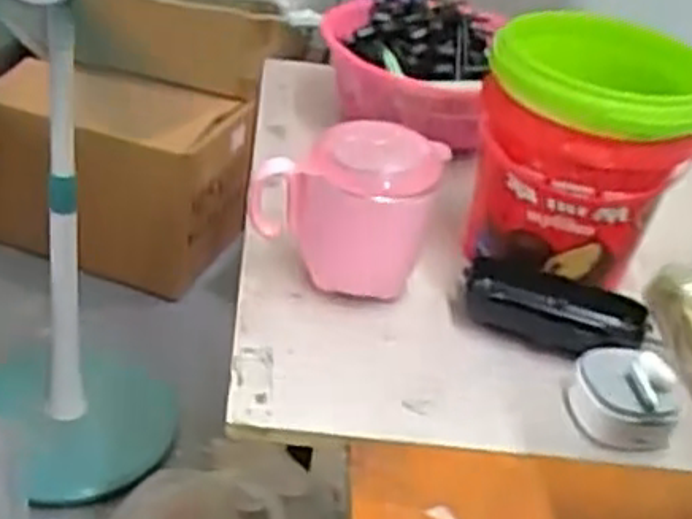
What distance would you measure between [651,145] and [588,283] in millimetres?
102

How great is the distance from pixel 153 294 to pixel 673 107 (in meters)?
1.296

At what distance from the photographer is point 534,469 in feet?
1.663

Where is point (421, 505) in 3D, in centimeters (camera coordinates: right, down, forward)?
(3.6, 12.0, 47.3)

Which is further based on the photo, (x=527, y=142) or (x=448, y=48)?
(x=448, y=48)

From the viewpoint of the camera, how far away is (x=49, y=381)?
1.401 metres

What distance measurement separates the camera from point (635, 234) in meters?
0.603

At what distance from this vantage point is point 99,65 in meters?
1.753

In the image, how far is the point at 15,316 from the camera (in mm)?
1600

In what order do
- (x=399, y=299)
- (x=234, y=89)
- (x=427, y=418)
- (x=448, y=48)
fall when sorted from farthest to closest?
(x=234, y=89), (x=448, y=48), (x=399, y=299), (x=427, y=418)

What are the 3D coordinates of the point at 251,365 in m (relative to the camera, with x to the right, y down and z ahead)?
(-0.053, 0.059, 0.531)

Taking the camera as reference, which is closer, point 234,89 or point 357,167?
point 357,167

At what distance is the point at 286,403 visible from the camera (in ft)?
1.687

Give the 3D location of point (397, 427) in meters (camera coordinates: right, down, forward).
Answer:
(0.027, 0.088, 0.510)

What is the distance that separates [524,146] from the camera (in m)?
0.573

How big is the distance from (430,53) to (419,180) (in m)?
0.236

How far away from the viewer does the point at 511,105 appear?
0.564 metres

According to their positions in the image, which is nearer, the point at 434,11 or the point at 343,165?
the point at 343,165

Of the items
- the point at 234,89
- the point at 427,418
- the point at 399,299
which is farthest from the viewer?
the point at 234,89

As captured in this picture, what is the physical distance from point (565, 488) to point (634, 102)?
213 millimetres

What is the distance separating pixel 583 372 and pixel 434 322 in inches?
3.67

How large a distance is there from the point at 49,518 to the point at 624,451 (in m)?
0.978

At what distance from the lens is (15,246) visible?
1787 millimetres
